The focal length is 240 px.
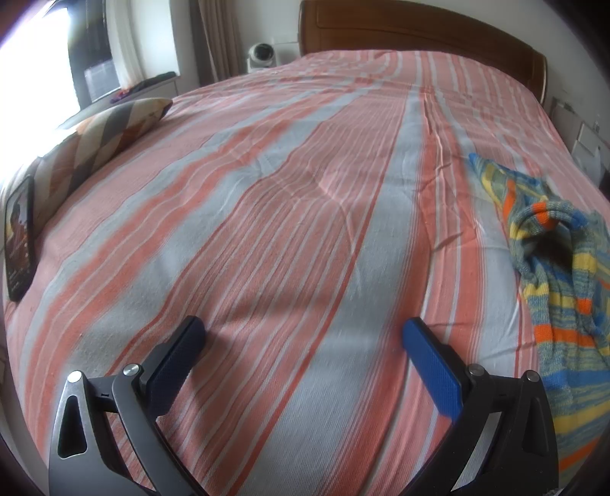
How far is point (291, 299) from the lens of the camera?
107mm

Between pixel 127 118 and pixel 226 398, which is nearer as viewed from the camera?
pixel 226 398

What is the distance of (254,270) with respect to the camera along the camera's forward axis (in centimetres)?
11.8

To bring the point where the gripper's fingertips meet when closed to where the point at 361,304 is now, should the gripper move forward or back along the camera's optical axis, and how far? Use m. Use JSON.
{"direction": "back", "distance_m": 0.027}

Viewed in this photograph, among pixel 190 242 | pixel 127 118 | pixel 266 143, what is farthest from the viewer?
pixel 127 118

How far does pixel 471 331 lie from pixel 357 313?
2.31 inches

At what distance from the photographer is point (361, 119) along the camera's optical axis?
26.1 centimetres

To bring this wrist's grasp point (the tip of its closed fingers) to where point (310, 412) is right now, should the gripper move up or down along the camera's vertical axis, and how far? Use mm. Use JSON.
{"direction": "down", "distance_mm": 25}

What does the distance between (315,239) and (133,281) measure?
112 mm

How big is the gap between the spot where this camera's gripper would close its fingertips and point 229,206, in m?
0.087

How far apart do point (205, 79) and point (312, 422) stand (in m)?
2.278

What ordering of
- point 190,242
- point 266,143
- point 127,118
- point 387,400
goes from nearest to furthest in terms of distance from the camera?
point 387,400
point 190,242
point 266,143
point 127,118

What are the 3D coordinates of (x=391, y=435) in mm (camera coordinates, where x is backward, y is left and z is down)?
(-65, -33, 69)

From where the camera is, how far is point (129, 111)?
0.860 ft

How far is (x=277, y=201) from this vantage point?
15.3 cm

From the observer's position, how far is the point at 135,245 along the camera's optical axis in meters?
0.132

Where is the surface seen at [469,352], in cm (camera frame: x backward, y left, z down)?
(-8.1, -7.6, 4.5)

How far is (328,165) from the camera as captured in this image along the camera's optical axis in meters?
0.182

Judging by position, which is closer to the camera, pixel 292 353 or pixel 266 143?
pixel 292 353

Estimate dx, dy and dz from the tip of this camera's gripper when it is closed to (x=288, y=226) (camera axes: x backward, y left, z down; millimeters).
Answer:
(-7, 8, -50)

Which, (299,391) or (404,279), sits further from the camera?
(404,279)

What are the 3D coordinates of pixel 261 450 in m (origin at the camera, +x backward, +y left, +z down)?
(-0.064, 0.016, 0.073)

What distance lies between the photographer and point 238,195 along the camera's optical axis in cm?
16.1

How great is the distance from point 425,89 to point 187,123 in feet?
2.288

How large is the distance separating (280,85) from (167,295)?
552 mm

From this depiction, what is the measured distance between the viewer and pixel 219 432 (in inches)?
2.69

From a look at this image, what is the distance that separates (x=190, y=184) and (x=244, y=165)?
0.048 metres
